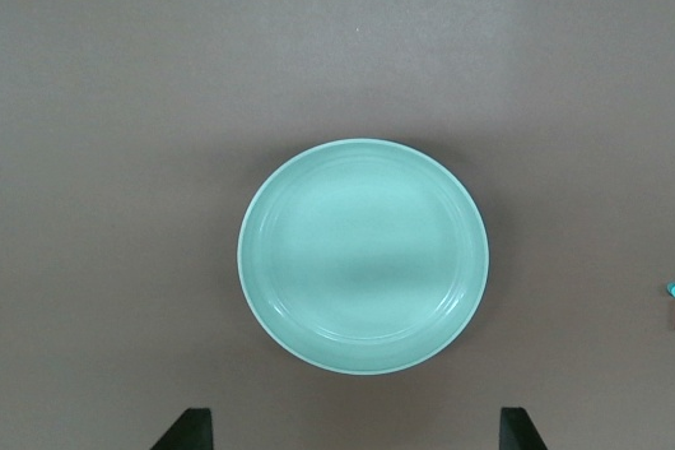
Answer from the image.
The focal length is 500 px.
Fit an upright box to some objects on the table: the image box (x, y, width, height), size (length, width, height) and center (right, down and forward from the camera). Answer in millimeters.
- turquoise plate: [238, 139, 251, 236]; [191, 191, 21]; [22, 28, 403] mm

